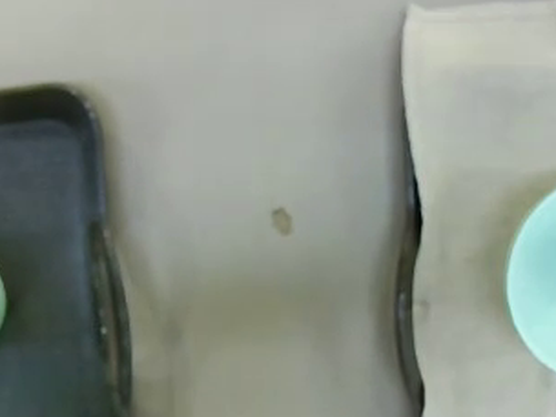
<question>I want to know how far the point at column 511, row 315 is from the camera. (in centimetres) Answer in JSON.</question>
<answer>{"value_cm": 34.6}</answer>
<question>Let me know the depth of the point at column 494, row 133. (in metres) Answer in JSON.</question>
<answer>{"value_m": 0.371}</answer>
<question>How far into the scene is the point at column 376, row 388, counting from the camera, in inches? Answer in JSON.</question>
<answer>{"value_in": 15.3}</answer>
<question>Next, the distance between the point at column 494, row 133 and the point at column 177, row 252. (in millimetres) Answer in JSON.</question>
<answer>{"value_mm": 198}</answer>
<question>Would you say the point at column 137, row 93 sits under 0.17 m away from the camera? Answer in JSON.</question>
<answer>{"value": false}</answer>
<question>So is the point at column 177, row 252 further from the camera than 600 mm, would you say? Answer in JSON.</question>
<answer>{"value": false}</answer>
